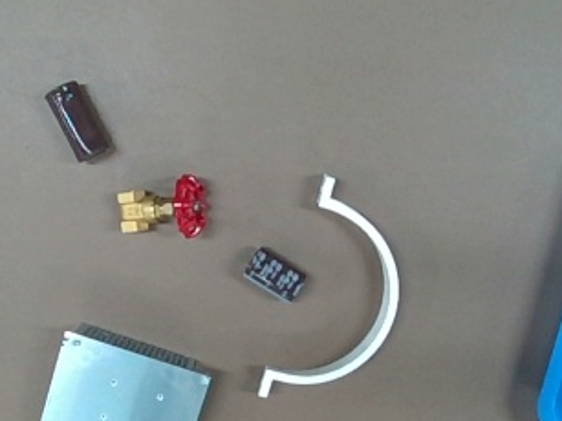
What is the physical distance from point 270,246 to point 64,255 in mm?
181

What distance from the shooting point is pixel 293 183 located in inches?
24.34

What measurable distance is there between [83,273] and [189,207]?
0.12 m

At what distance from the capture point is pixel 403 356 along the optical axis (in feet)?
2.09

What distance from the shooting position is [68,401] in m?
0.58

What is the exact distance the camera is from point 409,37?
61.3 cm

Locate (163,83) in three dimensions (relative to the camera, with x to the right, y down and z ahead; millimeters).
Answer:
(-100, -106, 605)

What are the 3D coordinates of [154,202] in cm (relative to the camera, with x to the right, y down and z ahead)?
(-10.6, -0.7, 59.0)

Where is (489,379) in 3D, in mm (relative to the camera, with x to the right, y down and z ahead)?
(186, 152, 642)

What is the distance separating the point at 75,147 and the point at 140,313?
15.5 cm

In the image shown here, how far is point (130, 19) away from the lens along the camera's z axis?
23.59 inches

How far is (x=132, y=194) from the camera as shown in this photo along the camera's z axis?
0.59m

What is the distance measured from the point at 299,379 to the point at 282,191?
6.43 inches

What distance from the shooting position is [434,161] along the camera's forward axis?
623 mm

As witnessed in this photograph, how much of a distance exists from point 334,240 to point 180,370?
6.84 inches

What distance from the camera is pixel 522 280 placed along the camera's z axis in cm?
63.5

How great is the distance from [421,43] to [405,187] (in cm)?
11.8

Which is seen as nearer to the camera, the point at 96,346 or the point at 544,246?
the point at 96,346

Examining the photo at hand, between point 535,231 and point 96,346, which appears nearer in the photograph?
point 96,346

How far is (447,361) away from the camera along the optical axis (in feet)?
2.10
